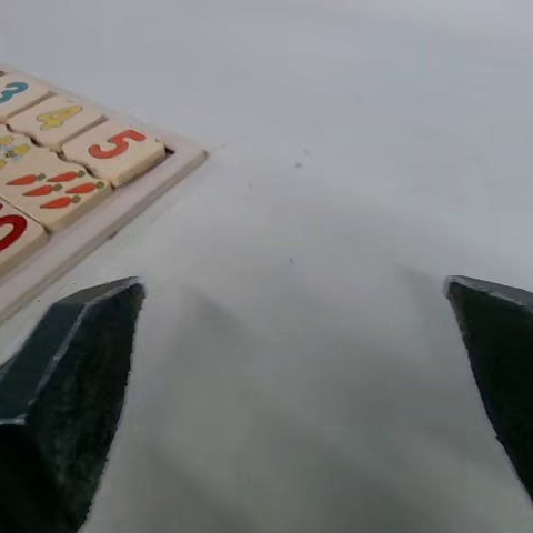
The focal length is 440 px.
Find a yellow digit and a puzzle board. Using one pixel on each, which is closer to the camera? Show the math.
Yellow digit: at (51, 119), depth ~ 18.9 cm
Puzzle board: at (22, 172), depth ~ 16.4 cm
Depths: 16.4 < 18.9
Closer: puzzle board
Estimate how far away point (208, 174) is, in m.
0.165
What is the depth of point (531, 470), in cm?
7.0
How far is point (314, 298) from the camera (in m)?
0.126
